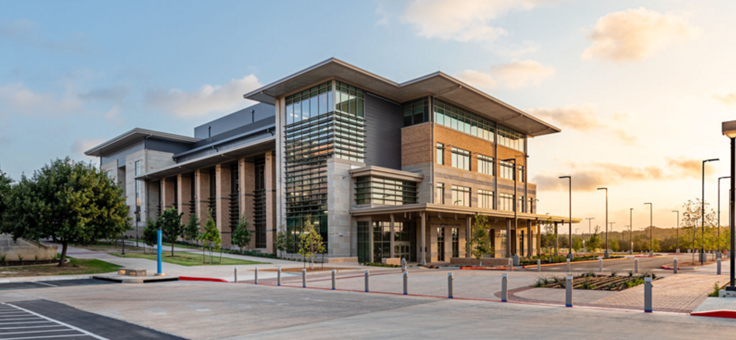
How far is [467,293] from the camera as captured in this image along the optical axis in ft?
59.0

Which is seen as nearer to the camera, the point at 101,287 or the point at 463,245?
the point at 101,287

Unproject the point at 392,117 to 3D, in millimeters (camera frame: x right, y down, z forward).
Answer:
(2588, -5562, 51406)

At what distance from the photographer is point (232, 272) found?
32.9 metres

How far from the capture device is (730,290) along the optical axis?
14523 mm

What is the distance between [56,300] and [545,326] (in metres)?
16.5

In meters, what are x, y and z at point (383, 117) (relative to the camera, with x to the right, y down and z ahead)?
(1.60, -5.38, 50.25)

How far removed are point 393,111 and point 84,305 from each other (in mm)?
39164

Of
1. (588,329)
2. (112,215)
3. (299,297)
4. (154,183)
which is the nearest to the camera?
(588,329)

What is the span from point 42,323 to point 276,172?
41.9 m

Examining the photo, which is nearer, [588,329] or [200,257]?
[588,329]

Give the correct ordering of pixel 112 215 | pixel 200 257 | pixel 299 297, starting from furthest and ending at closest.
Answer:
pixel 200 257 → pixel 112 215 → pixel 299 297

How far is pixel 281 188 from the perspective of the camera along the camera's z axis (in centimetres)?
4997

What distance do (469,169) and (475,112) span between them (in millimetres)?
6981

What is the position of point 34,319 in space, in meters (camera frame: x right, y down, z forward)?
(-8.64, 3.86, 12.66)

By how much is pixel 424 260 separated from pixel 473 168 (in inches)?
747

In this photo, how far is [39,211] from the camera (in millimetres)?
31000

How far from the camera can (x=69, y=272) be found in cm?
3098

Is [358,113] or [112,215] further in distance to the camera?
[358,113]

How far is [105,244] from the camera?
2345 inches

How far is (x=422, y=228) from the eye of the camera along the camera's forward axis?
135 feet

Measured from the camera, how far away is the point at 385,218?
45250 millimetres

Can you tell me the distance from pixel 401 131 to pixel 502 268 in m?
20.0
